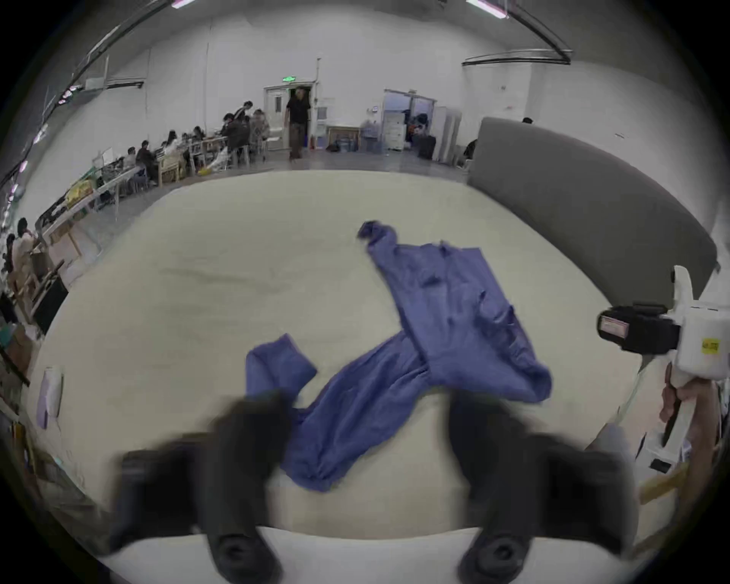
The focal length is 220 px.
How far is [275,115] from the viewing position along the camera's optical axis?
4589 millimetres

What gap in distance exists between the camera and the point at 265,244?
18.93 inches

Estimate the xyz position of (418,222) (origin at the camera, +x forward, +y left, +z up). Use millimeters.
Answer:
(650, -168, 222)

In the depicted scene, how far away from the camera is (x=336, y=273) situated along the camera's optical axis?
422 mm

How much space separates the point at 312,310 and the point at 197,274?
0.956 ft

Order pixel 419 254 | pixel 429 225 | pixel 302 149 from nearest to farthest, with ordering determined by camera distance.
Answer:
1. pixel 419 254
2. pixel 429 225
3. pixel 302 149

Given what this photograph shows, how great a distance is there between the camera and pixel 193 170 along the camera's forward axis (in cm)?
340.5

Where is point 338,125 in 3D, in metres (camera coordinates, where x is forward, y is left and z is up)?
(4.930, 0.747, 4.741)

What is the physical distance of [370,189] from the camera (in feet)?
2.88

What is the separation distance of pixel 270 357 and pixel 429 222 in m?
0.60

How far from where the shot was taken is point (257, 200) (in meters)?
0.71

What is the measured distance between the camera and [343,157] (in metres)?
4.61

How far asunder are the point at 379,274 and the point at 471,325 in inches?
7.96

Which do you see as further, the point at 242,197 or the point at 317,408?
the point at 242,197

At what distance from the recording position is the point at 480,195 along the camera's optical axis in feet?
3.59

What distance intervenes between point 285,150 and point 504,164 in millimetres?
6314

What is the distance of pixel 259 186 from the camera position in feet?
2.80

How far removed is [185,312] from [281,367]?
0.758ft

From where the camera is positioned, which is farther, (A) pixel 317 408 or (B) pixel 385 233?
(B) pixel 385 233

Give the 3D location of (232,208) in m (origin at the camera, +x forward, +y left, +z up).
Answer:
(0.649, 0.477, 0.303)

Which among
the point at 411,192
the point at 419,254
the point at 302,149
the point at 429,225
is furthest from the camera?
the point at 302,149

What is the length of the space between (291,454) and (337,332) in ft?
0.60

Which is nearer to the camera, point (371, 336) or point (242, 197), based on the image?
point (371, 336)
